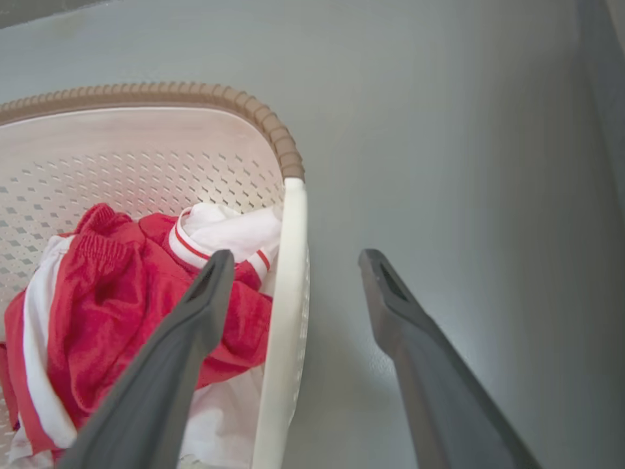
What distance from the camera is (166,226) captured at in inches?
11.14

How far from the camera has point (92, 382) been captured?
186mm

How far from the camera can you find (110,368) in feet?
0.64

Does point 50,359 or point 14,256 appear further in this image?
point 14,256

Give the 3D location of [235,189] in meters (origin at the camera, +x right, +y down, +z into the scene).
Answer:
(-0.062, -0.036, 0.252)

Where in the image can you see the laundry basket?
(96, 150)

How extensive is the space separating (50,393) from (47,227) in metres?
0.17

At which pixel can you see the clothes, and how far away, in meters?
[110,306], 0.205 meters

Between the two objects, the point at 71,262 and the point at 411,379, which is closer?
the point at 411,379

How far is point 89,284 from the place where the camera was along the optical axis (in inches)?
7.75

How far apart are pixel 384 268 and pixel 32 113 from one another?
259mm

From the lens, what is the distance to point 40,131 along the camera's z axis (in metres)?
0.22

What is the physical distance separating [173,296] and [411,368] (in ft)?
0.60

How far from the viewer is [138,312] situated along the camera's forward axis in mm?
212

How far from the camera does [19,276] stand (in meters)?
0.27

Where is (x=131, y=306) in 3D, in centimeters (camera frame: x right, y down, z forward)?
(-12.5, 5.0, 21.1)

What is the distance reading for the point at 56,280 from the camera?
0.614 ft

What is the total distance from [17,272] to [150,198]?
0.458ft

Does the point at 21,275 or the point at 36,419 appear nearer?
the point at 36,419
